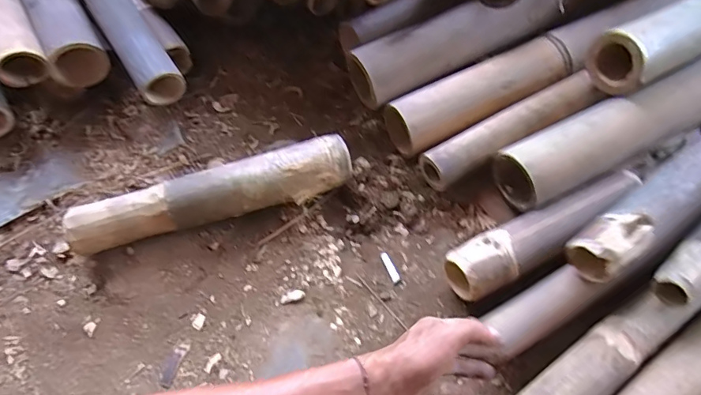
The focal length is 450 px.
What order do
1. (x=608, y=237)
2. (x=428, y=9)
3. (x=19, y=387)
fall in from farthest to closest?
(x=428, y=9), (x=19, y=387), (x=608, y=237)

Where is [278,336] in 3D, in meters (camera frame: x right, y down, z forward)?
(-0.086, 0.167, 0.540)

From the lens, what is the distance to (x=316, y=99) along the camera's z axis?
72.2 centimetres

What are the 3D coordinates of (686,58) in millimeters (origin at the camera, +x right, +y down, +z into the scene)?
(446, -185, 599)

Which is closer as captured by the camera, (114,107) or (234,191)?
(234,191)

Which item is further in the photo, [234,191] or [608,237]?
[234,191]

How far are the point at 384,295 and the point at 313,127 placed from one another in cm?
28.6

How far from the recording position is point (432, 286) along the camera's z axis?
0.57 m

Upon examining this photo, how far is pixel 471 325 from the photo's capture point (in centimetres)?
39.4

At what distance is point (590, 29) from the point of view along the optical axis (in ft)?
2.15

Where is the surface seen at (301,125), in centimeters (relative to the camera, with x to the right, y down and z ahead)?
(-7.6, -11.2, 70.3)

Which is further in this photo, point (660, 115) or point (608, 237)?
point (660, 115)

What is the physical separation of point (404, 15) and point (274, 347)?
52.2 cm

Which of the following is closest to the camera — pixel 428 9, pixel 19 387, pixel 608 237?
pixel 608 237

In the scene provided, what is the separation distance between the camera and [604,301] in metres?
0.52

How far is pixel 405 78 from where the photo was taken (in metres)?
0.65

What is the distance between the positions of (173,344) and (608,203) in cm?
55.0

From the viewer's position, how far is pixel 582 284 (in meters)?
0.51

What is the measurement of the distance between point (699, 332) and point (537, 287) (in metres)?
0.17

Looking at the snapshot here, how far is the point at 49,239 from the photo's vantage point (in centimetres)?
61.4

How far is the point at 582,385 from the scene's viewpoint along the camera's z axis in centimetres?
44.5

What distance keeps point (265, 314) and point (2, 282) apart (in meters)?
0.36

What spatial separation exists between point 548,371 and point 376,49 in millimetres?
463
